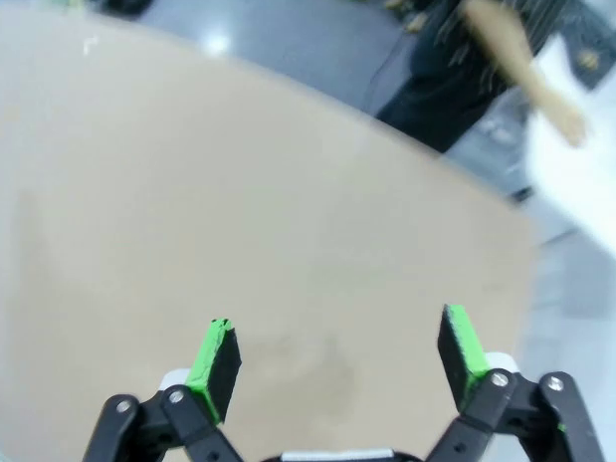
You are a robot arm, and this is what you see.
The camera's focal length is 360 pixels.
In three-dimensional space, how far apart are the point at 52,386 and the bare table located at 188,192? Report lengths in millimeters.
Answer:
304
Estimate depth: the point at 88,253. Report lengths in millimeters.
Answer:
401
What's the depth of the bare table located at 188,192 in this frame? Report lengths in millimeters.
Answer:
452
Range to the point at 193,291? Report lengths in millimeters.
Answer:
400
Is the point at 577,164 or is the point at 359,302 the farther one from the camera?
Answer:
point at 577,164
